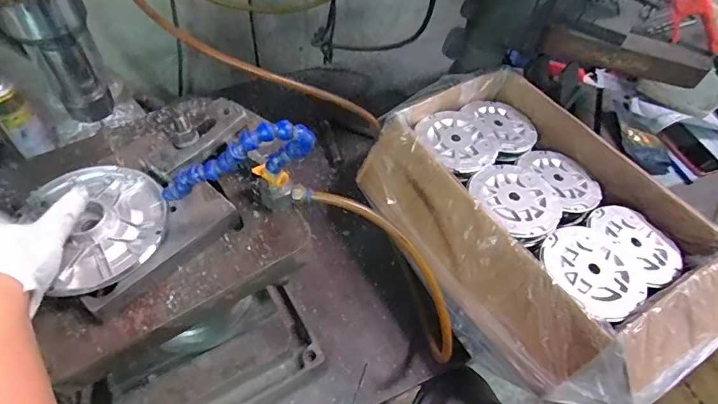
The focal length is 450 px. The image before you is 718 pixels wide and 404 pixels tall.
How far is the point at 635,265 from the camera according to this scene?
614 mm

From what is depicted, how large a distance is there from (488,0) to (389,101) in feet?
1.18

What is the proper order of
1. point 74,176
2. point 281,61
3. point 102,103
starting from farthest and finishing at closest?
1. point 281,61
2. point 74,176
3. point 102,103

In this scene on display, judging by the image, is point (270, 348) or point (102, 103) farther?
point (270, 348)

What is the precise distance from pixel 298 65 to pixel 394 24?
1.090ft

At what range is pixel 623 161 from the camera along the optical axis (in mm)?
686

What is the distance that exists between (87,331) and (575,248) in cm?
57.8

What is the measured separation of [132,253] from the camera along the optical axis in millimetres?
405

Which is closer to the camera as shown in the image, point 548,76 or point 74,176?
point 74,176

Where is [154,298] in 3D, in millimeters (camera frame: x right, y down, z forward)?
(-187, 88, 409)

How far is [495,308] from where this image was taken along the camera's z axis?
1.949 ft

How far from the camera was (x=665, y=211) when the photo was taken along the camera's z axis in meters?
0.67

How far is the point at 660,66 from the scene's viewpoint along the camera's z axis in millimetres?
693

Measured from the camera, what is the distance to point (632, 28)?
0.73 m

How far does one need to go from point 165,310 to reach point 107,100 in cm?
18.6

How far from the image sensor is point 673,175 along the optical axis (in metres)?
0.97

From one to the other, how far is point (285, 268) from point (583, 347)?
1.190 feet

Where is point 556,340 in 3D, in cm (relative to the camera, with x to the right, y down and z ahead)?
(24.0, 16.8, 54.5)

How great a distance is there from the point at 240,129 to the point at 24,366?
289mm

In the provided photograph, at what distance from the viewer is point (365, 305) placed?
761 mm

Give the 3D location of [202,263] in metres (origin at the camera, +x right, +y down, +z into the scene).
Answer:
(-0.151, 0.060, 0.432)

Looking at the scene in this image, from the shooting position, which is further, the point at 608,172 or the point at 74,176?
the point at 608,172

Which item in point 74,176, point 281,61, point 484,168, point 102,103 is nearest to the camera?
point 102,103
